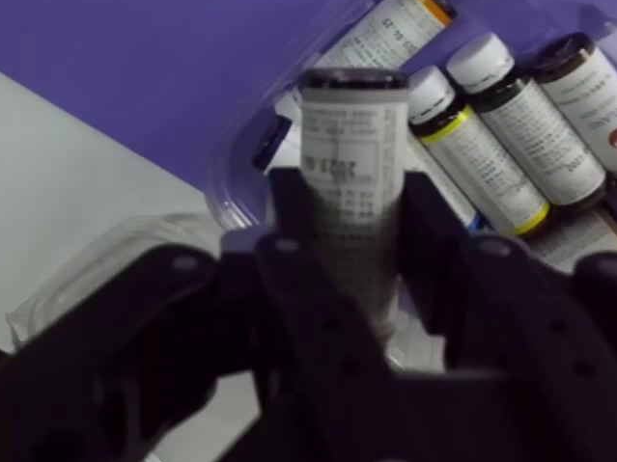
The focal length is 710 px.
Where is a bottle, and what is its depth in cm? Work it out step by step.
Pixel: (515, 108)
Endpoints: (464, 46), (593, 204)
Size in pixels = sqrt((593 - 464)^2 + (204 - 46)^2) = 204 px
True size ≈ 8.1 cm
Depth = focal length * true size / size in pixels = 710 * 8.1 / 204 = 28.2 cm
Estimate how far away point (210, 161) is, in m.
0.325
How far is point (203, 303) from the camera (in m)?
0.117
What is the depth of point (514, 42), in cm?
28.0
